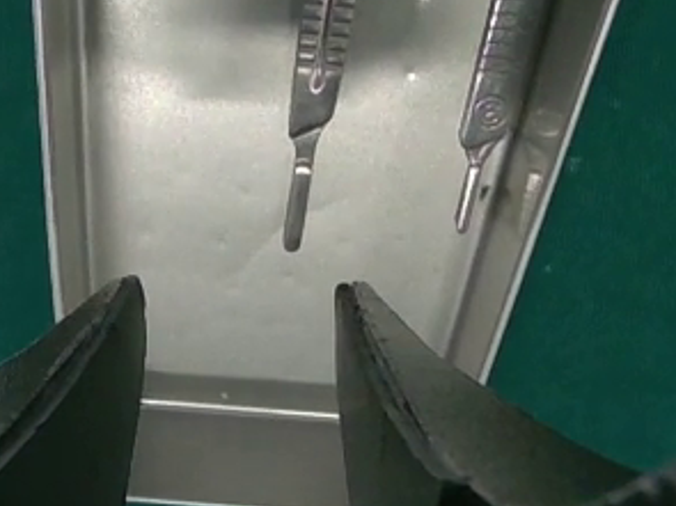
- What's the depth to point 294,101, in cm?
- 17.9 centimetres
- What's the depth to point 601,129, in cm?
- 18.5 centimetres
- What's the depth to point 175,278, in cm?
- 20.7 centimetres
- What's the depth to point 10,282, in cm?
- 20.6 centimetres
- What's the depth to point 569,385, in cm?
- 23.3 centimetres
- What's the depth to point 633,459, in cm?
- 25.1 centimetres
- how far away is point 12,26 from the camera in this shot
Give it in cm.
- 16.6 centimetres
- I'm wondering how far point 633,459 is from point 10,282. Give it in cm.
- 16.9 centimetres
